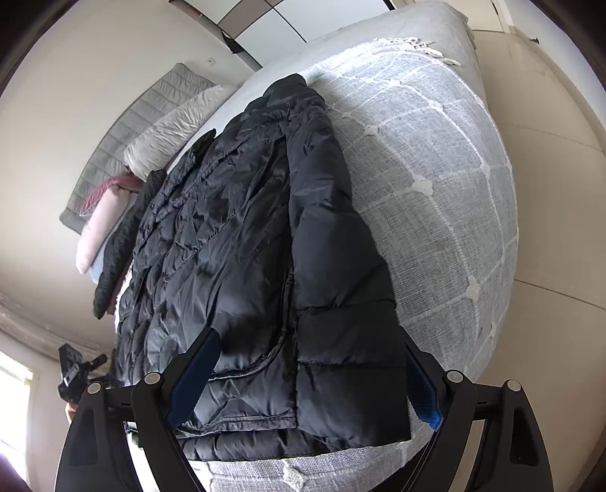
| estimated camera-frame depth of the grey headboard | 1.291 meters |
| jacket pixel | (246, 246) |
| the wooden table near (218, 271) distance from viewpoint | no wooden table in view |
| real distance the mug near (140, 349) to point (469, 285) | not in this picture |
